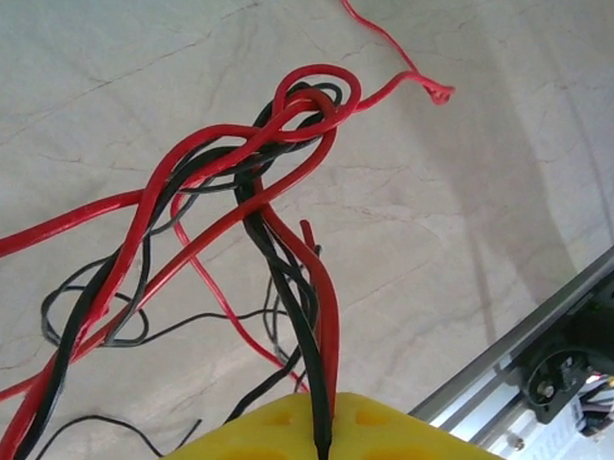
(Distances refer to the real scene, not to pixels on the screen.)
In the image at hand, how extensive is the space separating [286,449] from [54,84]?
20.9 centimetres

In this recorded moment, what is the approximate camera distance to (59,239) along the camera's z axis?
22.2cm

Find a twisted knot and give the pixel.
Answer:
(302, 109)

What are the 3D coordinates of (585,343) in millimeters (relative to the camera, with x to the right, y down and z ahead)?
(246, 100, 425)

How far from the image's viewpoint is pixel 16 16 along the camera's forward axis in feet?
0.700

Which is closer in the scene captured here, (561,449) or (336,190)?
(336,190)

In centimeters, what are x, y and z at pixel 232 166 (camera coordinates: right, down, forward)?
(-1.7, -1.5, 11.4)

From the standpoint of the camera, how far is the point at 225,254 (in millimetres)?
265

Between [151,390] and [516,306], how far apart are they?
30.0 centimetres

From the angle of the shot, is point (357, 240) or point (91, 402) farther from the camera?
point (357, 240)

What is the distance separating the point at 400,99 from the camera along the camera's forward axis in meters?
0.334

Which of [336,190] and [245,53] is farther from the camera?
[336,190]

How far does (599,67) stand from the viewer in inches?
18.89

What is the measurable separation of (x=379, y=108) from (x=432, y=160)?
2.27 inches

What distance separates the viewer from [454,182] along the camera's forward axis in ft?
1.194

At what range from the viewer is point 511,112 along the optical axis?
0.402 m

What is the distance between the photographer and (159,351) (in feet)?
0.808

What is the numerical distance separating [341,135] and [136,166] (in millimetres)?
126
